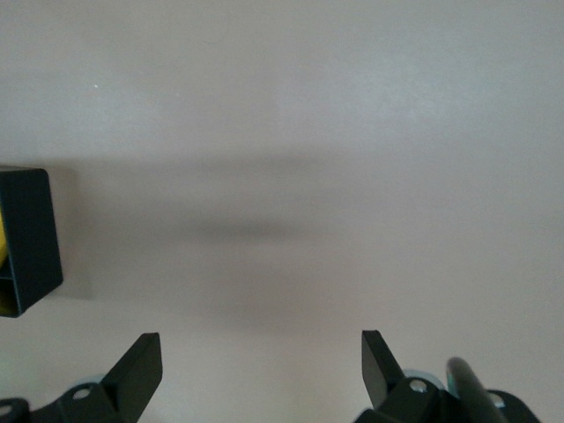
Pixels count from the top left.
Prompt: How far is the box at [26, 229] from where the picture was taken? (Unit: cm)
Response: Approximately 54.8 cm.

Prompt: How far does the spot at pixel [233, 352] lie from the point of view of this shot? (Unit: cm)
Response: The depth is 62.7 cm.

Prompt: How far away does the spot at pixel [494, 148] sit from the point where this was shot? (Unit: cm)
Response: Looks like 47.0 cm.

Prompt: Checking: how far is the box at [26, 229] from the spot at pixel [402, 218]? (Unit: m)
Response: I get 0.597 m.

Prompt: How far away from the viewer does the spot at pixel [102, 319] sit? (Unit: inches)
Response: The camera is 26.0 in from the spot at pixel [102, 319].

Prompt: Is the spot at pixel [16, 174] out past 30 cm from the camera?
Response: yes

